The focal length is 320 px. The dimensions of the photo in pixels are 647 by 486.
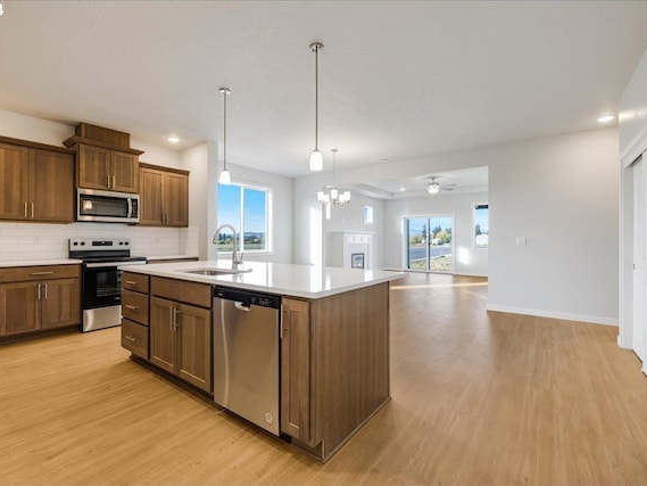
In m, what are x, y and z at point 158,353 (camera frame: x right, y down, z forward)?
(-1.31, 0.87, 2.53)

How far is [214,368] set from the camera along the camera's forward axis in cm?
209

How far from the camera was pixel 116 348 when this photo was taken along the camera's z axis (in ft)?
10.9

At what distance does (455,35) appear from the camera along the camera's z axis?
244cm

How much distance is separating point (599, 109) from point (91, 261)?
634 centimetres

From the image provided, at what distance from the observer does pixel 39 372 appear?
269cm

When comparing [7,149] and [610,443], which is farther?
[7,149]

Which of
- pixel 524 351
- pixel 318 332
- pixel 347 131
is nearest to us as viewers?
pixel 318 332

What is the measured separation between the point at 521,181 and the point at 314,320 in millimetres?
4716

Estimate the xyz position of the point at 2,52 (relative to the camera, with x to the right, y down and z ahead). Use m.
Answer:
(-2.61, -1.54, 2.57)

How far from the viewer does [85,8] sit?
2109 millimetres

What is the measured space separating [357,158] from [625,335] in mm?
4470

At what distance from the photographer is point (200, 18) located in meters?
2.22

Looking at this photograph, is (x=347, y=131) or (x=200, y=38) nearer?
(x=200, y=38)

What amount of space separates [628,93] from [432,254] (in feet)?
25.7

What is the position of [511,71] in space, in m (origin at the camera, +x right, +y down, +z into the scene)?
(1.68, -1.54, 2.96)

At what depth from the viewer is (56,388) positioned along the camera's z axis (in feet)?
7.87

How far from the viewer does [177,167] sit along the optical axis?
5.45 metres

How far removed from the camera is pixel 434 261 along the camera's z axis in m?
10.8

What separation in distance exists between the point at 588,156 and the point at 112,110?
20.2 feet

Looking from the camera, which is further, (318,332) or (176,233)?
(176,233)

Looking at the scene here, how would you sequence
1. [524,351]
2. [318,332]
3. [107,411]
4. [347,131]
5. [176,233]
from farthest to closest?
[176,233] > [347,131] > [524,351] > [107,411] > [318,332]

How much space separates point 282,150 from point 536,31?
388 cm
